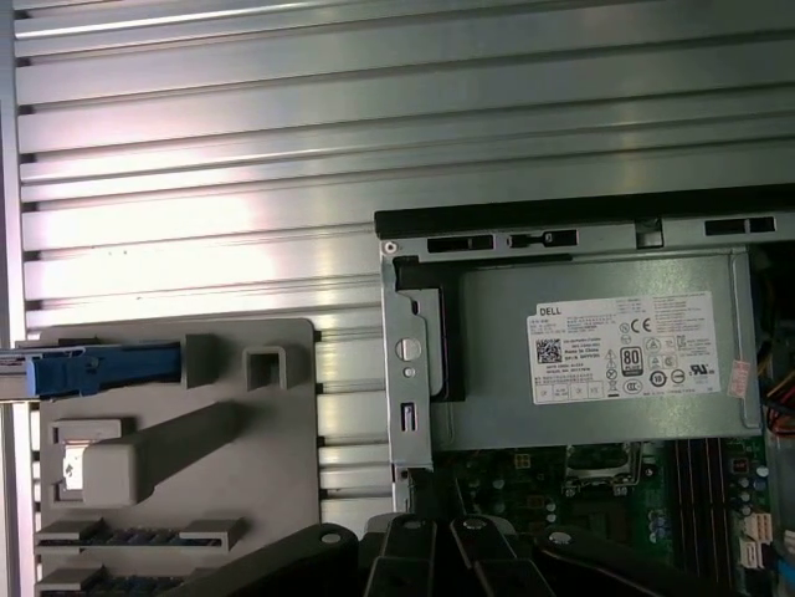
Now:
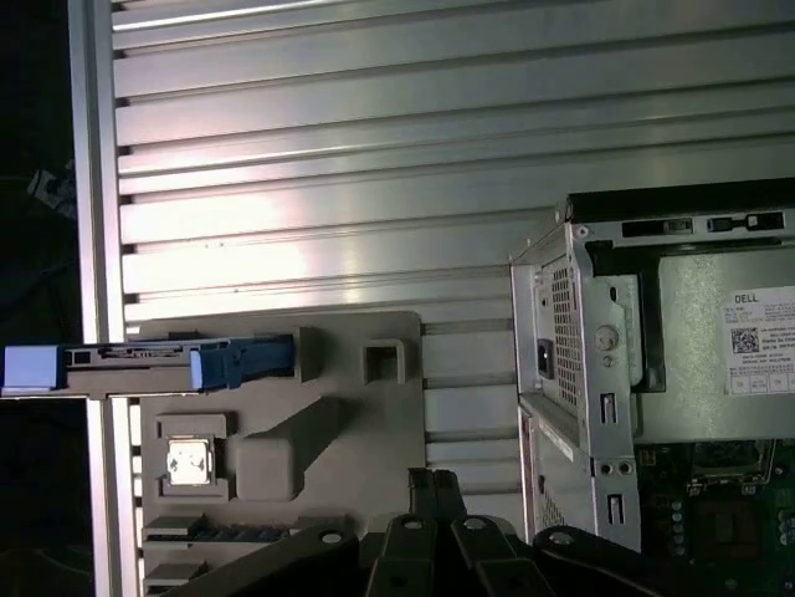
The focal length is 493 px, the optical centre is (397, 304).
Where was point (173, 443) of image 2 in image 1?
[68, 448]
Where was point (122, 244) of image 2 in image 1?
[24, 251]
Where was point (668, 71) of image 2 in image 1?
[554, 86]
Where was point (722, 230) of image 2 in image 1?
[520, 246]
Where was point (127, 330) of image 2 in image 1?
[28, 336]
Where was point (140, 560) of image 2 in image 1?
[39, 565]
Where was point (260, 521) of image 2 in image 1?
[156, 524]
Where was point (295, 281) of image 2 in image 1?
[193, 289]
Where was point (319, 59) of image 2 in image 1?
[219, 70]
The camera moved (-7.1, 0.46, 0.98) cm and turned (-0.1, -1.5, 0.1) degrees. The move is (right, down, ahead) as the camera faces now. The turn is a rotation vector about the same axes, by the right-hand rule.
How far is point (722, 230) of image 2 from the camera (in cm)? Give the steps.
In image 1: (520, 246)
Lens distortion: small
With the camera's turn undone = (520, 246) rotated by (0.1, 1.5, -0.1) degrees = (534, 244)
Shift in x = 534 − 722 = -188 px
Pixels from centre = 534 − 397 = 137 px
Depth = (focal length × move right − pixels from centre × move ahead) / shift = (493 × (-7.1) − 137 × 0.98) / (-188) = (-3500.3 − 134.26) / (-188) = -3634.56 / (-188) = 19.3 cm
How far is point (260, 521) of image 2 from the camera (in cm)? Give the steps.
In image 1: (156, 524)
Lens distortion: small
With the camera's turn undone = (156, 524) rotated by (0.1, 1.5, -0.1) degrees = (172, 521)
Shift in x = 172 − 260 = -88 px
Pixels from centre = 172 − 397 = -225 px
Depth = (focal length × move right − pixels from centre × move ahead) / shift = (493 × (-7.1) − (-225) × 0.98) / (-88) = (-3500.3 − (-220.5)) / (-88) = -3279.8 / (-88) = 37.3 cm
